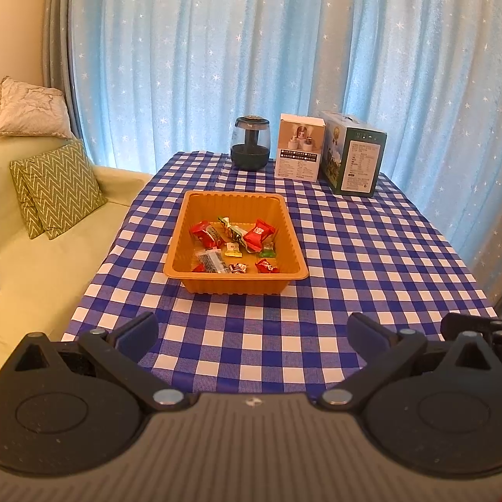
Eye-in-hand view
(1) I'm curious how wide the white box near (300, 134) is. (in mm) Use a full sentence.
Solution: The white box near (300, 134) is roughly 135 mm across.
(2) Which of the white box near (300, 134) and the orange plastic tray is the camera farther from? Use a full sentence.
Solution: Looking at the white box near (300, 134) and the orange plastic tray, the one further back is the white box.
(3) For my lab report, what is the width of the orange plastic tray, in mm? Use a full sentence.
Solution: The physical width of the orange plastic tray comes out to 214 mm.
